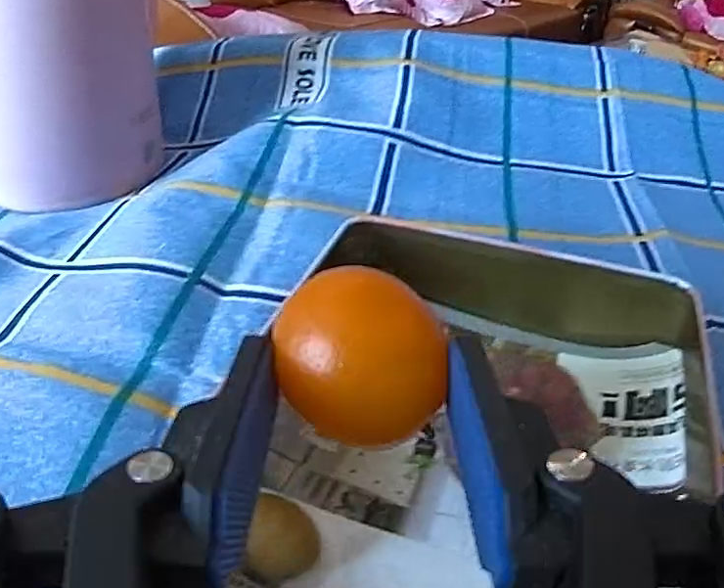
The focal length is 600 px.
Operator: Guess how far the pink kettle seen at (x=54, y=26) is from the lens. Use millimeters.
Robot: about 278 mm
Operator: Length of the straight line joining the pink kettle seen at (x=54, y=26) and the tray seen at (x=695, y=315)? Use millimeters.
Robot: about 346 mm
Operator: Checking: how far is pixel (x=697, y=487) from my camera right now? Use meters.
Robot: about 0.161 m
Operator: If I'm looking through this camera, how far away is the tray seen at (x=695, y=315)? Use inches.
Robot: about 8.1 in
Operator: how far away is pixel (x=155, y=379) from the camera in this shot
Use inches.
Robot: about 9.0 in
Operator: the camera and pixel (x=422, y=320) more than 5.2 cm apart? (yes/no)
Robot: yes
